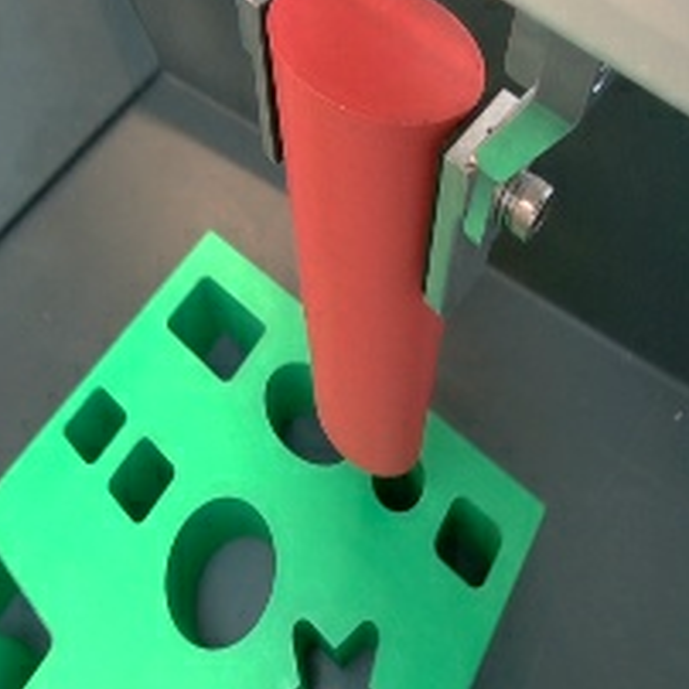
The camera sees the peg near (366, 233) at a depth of 0.13 metres.
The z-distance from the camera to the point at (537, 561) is 0.29 metres.
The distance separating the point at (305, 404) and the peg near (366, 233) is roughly 0.20 metres.
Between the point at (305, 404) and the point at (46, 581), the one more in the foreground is the point at (46, 581).
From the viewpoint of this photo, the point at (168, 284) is 0.32 metres away.
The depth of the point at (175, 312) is 0.31 metres.
